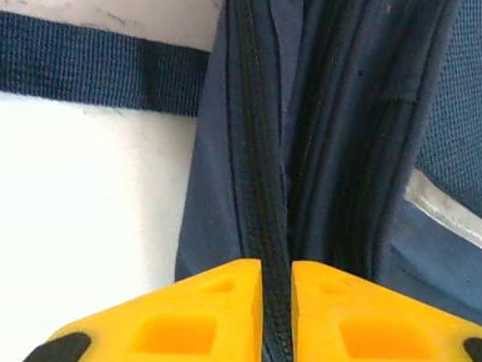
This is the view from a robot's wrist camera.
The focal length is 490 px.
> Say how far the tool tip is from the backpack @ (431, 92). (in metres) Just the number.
0.075
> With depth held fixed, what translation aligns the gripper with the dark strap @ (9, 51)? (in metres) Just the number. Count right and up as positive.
[-0.079, 0.024]
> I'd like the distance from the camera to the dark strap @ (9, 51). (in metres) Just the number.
0.142
